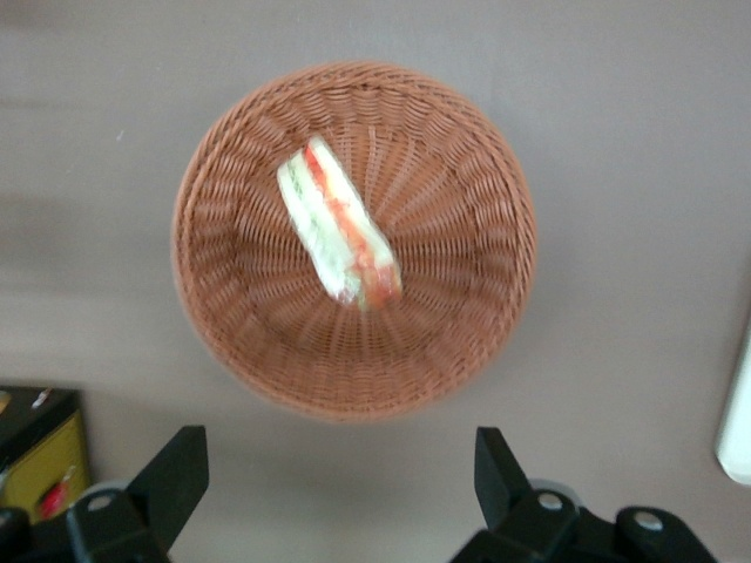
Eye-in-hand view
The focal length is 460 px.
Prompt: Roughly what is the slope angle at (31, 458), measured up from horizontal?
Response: roughly 89°

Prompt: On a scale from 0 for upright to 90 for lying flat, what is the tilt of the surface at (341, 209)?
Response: roughly 40°

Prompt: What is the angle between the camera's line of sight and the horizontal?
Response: roughly 75°

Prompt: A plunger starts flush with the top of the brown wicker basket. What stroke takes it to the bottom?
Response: roughly 4.6 centimetres

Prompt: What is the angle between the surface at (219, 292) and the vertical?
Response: roughly 27°

